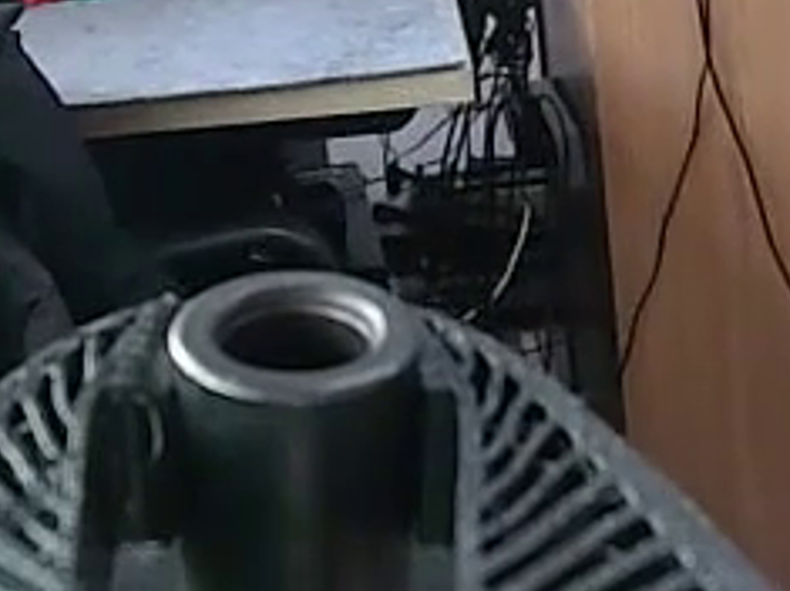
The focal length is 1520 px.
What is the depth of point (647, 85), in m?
1.204
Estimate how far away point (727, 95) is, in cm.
120.0
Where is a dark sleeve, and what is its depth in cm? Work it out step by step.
Location: (287, 532)
Endpoints: (169, 525), (415, 525)
Size in pixels = 415 - 169 = 246 px
Physical size ≈ 2.0 cm
Distance = focal length · physical size / size in pixels = 1520 · 2.0 / 246 = 12.4 cm
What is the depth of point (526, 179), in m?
1.526
